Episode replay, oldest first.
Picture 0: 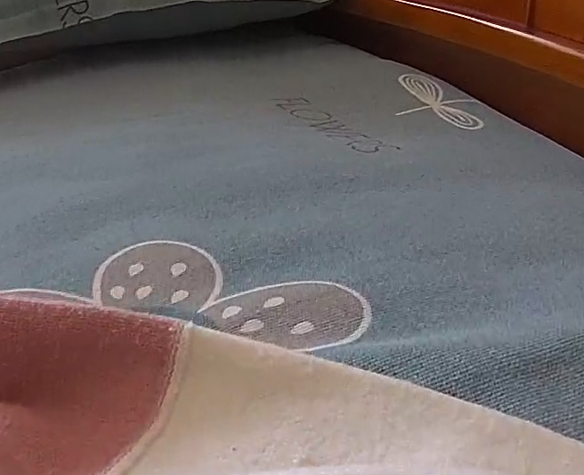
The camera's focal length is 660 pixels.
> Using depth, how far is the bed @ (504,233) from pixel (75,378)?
0.220 m
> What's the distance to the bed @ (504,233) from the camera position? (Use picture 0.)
0.297 m
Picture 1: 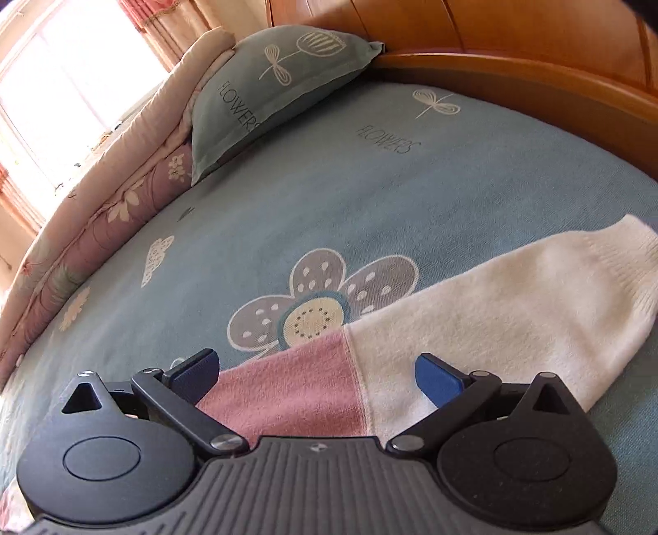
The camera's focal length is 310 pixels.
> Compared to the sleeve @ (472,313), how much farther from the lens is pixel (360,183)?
0.153 m
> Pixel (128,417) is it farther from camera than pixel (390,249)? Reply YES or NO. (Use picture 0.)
NO
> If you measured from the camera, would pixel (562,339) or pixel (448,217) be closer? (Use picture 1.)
pixel (562,339)
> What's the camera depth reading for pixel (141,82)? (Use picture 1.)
1.633 m
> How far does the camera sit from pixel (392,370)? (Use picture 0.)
0.200 m
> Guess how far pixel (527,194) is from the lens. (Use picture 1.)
0.183 m
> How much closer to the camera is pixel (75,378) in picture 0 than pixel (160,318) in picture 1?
0.187 m
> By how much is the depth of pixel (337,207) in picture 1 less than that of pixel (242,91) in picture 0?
0.205 m
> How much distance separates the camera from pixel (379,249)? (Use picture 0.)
0.279 m
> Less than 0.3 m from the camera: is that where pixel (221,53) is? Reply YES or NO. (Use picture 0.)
NO
